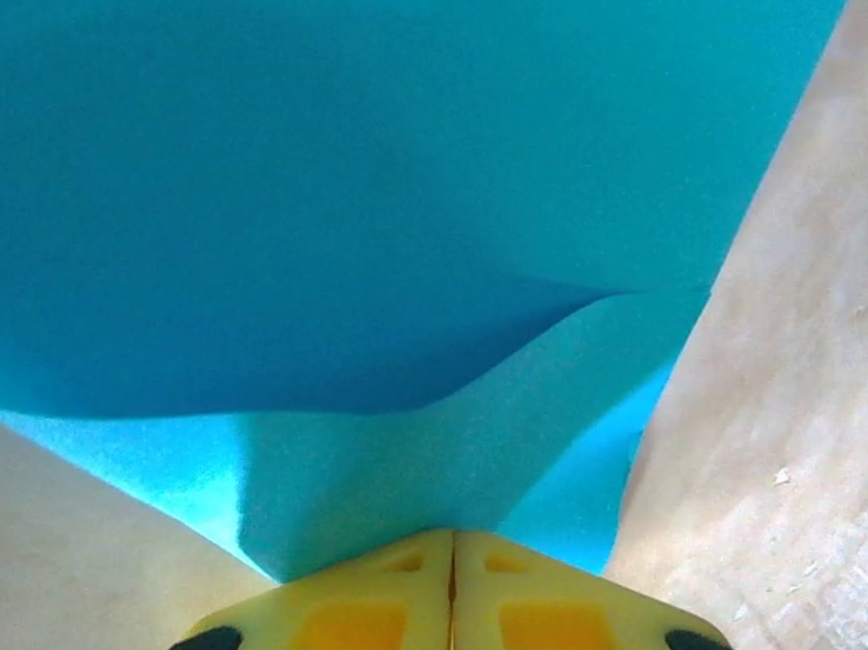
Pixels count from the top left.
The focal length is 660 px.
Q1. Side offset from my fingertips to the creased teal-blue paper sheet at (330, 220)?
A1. Something like 1.1 centimeters to the left.

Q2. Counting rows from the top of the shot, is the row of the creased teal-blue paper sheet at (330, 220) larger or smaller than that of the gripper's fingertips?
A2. The row number is smaller for the creased teal-blue paper sheet at (330, 220).

